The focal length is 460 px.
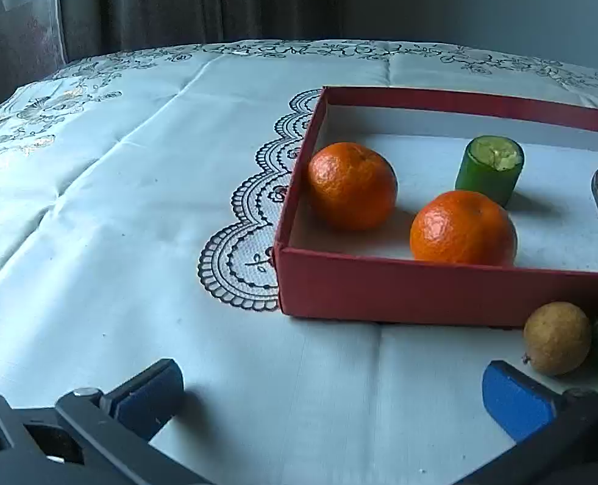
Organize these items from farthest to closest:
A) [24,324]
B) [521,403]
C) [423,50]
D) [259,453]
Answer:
[423,50] → [24,324] → [259,453] → [521,403]

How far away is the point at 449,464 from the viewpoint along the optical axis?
0.122 metres

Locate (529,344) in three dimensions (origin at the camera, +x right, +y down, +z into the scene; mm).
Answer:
(80, 35, 142)

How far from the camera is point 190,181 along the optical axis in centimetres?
26.9

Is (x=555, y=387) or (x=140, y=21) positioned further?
(x=140, y=21)

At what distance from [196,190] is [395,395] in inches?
6.64

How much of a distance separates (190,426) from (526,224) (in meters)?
0.187

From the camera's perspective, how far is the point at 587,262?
189 mm

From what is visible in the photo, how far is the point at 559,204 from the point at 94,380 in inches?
9.89

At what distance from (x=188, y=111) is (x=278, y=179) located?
0.148m

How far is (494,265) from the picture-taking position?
6.22 inches

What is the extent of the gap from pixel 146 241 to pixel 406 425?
0.499 ft

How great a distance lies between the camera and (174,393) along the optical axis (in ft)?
0.446

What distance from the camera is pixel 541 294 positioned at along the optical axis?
14.5cm

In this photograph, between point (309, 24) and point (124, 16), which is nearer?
point (124, 16)

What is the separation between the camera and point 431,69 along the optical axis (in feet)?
1.467

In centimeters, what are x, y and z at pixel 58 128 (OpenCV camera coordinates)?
(-22.2, -10.5, 36.8)

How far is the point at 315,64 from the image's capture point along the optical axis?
45.7cm

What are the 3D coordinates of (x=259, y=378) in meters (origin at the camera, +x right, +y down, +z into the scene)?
(-0.014, 0.047, 0.155)

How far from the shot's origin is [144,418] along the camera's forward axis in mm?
111

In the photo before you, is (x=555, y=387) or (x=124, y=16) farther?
(x=124, y=16)

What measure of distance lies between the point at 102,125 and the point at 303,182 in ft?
0.791

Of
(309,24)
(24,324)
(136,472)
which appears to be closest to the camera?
(136,472)
